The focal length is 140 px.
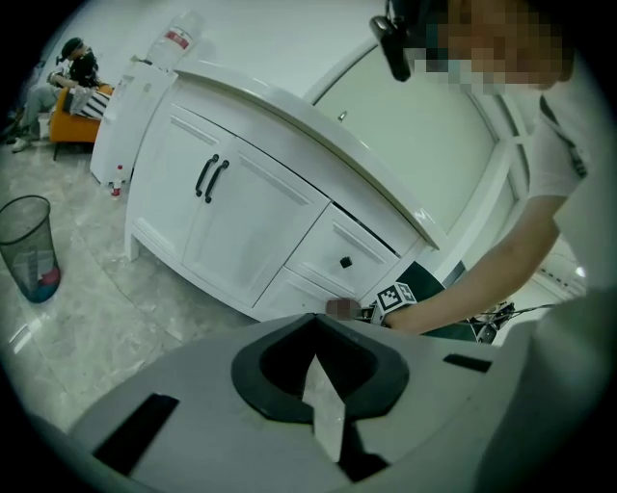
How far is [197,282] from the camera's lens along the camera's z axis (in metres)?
0.426

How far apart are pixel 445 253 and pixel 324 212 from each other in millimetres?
1360

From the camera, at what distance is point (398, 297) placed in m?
0.308

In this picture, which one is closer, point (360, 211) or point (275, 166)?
point (275, 166)

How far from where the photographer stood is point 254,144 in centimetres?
29.1

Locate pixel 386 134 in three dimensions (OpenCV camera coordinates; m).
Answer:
(0.421, -0.622, 0.649)

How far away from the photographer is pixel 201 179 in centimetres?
29.5

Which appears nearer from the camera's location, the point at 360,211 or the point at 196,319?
the point at 360,211

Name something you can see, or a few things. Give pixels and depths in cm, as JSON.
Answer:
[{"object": "double doors", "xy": [207, 208], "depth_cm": 34.3}]

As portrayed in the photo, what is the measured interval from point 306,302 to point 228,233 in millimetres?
327

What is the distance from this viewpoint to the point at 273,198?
0.342 m

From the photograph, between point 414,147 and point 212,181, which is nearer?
point 212,181

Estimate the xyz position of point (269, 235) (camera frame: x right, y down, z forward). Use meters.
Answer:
(-0.111, -0.024, 0.377)

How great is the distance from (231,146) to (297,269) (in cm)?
36.9

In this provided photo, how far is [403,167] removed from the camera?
0.736 m

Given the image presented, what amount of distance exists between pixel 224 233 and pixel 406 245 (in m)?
0.532

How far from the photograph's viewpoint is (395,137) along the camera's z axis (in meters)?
0.656

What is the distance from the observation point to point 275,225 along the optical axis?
368 mm
